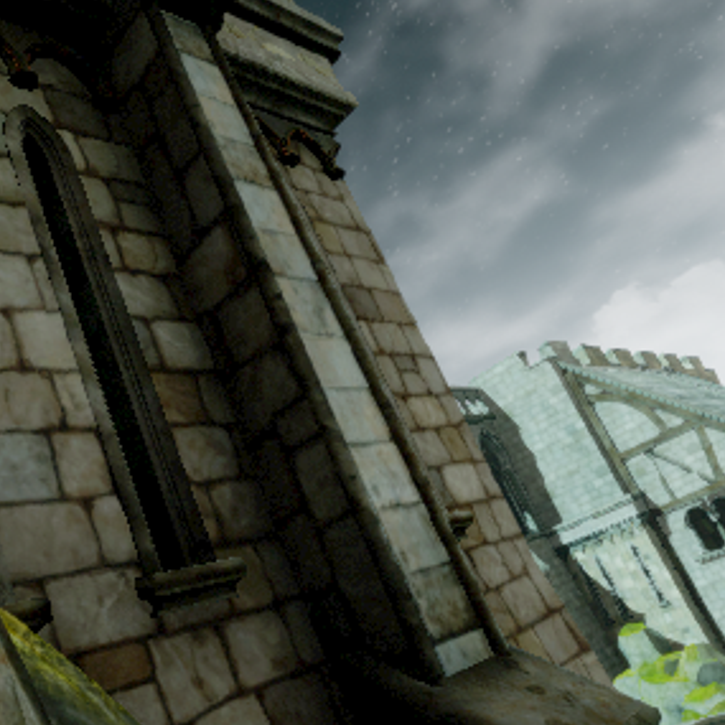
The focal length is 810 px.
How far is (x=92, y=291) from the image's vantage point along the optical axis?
12.3 ft

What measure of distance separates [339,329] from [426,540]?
115cm

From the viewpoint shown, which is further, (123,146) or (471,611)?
(123,146)

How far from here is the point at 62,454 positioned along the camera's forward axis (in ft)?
10.1

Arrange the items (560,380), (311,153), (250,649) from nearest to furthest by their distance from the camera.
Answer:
1. (250,649)
2. (311,153)
3. (560,380)

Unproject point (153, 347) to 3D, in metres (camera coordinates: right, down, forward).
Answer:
(-1.01, -0.07, 3.79)

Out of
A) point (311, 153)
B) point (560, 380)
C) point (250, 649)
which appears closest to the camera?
point (250, 649)

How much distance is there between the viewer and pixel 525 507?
35.2 metres

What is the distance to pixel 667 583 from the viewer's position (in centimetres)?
3185

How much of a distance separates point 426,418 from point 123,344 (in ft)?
7.56

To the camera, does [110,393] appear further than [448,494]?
No

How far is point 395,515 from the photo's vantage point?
374 centimetres

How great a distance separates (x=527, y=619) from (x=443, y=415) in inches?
53.8

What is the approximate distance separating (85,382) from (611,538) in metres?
32.1

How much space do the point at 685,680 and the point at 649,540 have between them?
6058mm

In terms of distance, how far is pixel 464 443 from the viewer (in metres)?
5.56

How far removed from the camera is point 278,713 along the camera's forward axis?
126 inches

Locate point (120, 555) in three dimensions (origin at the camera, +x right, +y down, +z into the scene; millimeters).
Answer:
(-954, 761, 3047)

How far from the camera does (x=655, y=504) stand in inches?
1305

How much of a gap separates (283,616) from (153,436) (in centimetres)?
98

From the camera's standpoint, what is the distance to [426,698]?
3.20 metres

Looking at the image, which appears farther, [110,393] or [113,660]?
[110,393]

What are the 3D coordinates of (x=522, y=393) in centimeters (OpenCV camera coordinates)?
(632, 135, 3561)
